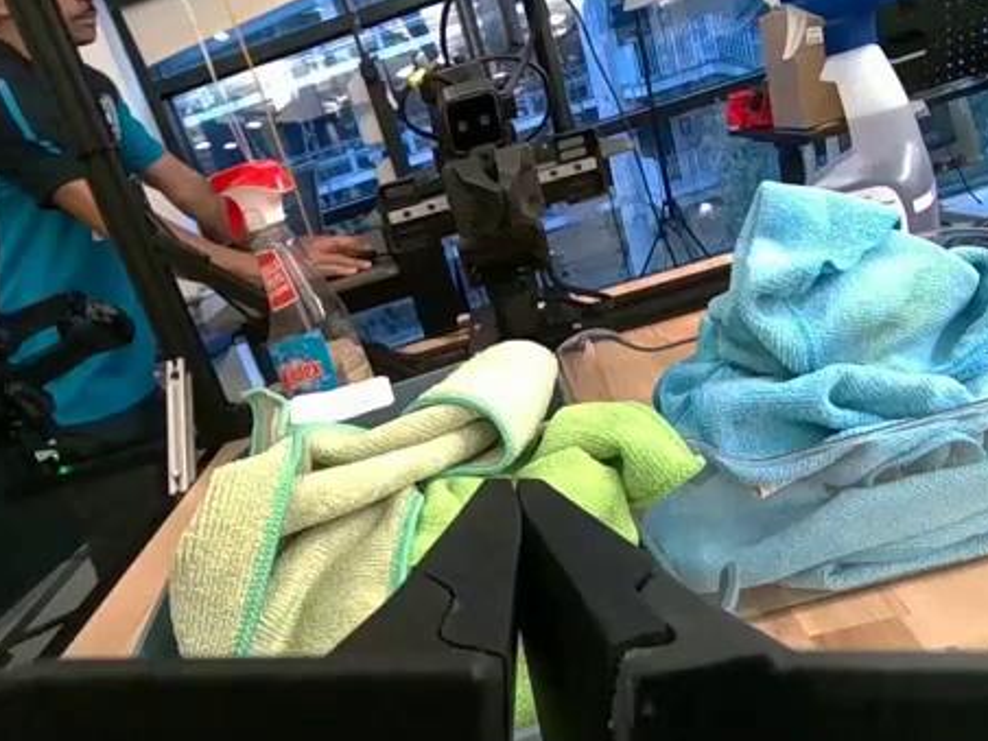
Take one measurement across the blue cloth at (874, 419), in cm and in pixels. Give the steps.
Physical size: about 18.0 cm
Endpoints: (789, 585), (962, 249)
Apparent size = sqrt((962 - 789)^2 + (585 - 249)^2) = 378 px
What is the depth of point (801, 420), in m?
0.306
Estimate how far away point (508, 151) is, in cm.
55.3
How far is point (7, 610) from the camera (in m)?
2.516
